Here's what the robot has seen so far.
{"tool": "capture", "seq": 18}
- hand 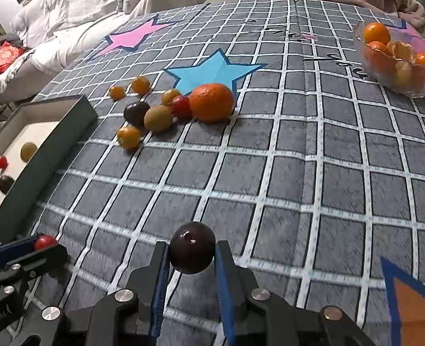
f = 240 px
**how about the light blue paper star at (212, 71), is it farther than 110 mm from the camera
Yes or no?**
yes

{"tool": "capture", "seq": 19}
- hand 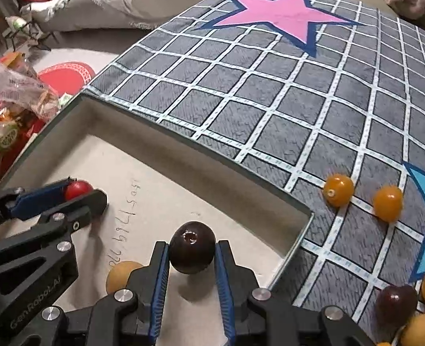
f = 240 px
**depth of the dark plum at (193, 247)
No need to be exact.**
approx. 112 mm

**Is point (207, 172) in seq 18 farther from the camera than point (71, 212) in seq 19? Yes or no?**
yes

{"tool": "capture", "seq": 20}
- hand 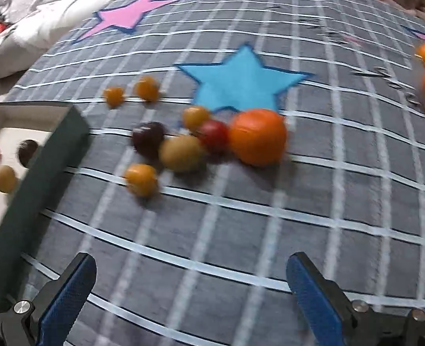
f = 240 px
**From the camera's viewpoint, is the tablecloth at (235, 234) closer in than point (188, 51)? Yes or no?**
yes

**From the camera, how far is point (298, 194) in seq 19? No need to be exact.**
approx. 150 mm

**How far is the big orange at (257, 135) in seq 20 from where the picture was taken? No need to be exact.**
approx. 143 mm

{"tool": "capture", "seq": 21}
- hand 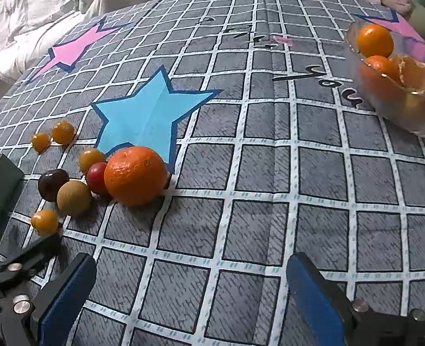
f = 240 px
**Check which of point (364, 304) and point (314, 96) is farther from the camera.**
point (314, 96)

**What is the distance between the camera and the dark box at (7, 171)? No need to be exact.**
approx. 177 mm

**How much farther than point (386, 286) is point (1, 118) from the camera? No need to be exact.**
approx. 197 mm

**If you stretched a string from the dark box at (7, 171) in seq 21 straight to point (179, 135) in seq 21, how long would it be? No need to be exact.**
approx. 178 mm

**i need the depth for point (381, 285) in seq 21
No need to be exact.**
approx. 101 mm

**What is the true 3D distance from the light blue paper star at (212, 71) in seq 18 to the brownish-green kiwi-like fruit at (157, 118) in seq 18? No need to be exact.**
approx. 111 mm

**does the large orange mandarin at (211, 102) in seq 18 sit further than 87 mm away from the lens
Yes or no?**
yes

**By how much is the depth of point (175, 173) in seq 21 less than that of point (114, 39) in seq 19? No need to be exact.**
1320 mm

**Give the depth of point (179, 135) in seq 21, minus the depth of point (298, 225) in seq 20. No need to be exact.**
44 mm

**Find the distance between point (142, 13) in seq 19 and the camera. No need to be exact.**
approx. 1038 mm

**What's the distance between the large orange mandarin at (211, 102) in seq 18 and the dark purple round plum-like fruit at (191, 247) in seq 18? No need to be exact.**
approx. 130 mm

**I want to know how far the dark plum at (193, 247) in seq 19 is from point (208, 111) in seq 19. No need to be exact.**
approx. 121 mm

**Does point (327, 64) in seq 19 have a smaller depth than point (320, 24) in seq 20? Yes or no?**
yes

